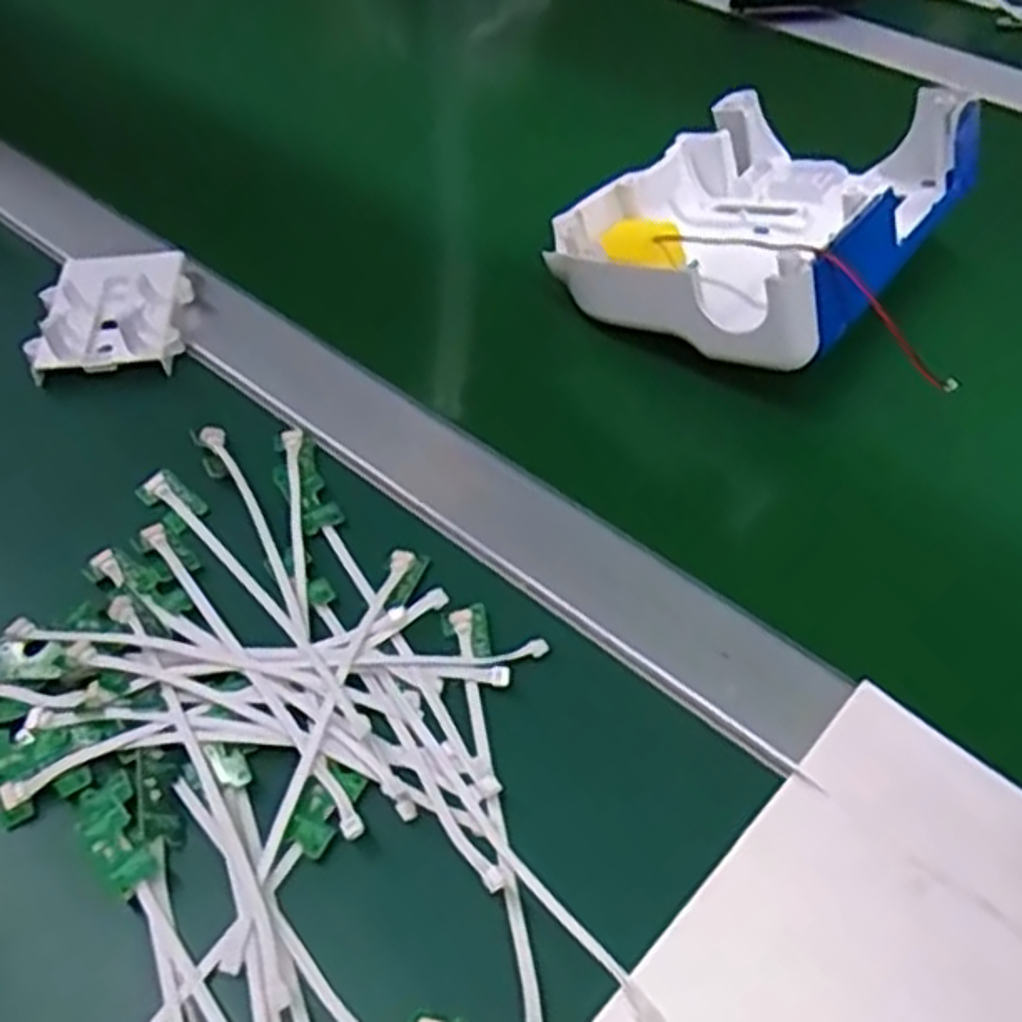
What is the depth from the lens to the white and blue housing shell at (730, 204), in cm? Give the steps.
Edges: (627, 327), (958, 93)
Actual size parallel to the image plane ≈ 19.4 cm
Apparent size = √((958 − 627)² + (327 − 93)²) = 405 px
Focal length ≈ 1060 px
Depth = focal length × actual size ÷ apparent size = 1060 × 19.4 ÷ 405 = 50.8 cm
